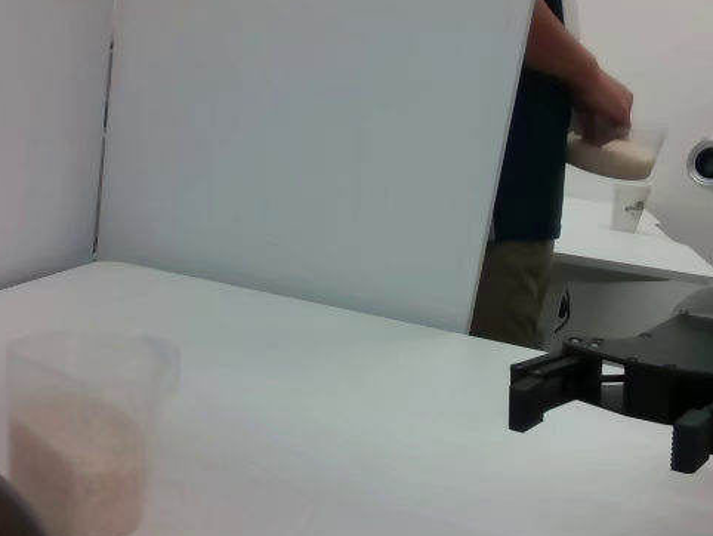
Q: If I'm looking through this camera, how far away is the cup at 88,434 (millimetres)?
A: about 360 mm
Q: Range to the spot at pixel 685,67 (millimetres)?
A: about 2094 mm
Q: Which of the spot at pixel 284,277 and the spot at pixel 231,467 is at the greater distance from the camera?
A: the spot at pixel 284,277
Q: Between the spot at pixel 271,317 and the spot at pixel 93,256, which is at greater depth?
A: the spot at pixel 93,256
